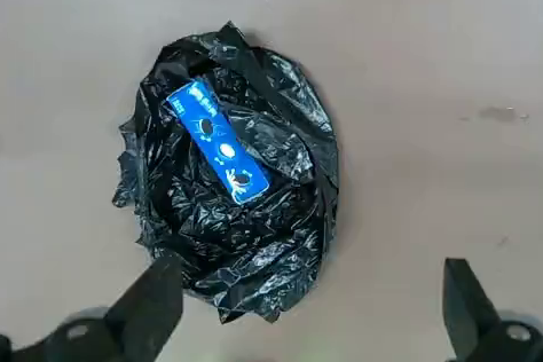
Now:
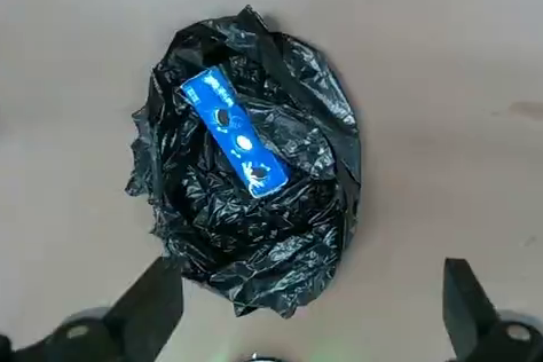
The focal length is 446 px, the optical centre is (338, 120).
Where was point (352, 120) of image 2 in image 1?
[329, 128]
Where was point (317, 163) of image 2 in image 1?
[296, 167]
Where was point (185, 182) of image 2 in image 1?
[170, 193]
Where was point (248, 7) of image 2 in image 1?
[229, 23]
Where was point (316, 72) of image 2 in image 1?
[294, 83]
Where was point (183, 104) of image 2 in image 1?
[169, 117]
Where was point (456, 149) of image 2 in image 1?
[429, 154]
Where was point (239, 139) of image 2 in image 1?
[223, 147]
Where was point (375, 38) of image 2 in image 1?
[349, 51]
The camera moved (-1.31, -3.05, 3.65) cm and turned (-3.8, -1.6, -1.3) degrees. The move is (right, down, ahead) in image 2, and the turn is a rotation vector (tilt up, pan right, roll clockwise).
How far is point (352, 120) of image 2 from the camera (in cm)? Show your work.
In image 1: (329, 128)
Lens distortion: small
Without the rotation = (329, 128) rotated by (3.8, 1.6, 1.3) degrees = (342, 98)
Shift in y = 98 − 120 = -22 px
Pixels from centre = 98 − 120 = -22 px
Depth = (focal length × move down − pixels from centre × move ahead) / shift = (446 × (-3.05) − (-22) × 3.65) / (-22) = (-1360.3 − (-80.3)) / (-22) = -1280 / (-22) = 58.2 cm
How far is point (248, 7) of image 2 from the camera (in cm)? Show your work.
In image 1: (229, 23)
Lens distortion: small
Without the rotation = (229, 23) rotated by (3.8, 1.6, 1.3) degrees = (243, -10)
Shift in y = -10 − 7 = -17 px
Pixels from centre = -10 − 120 = -130 px
Depth = (focal length × move down − pixels from centre × move ahead) / shift = (446 × (-3.05) − (-130) × 3.65) / (-17) = (-1360.3 − (-474.5)) / (-17) = -885.8 / (-17) = 52.1 cm
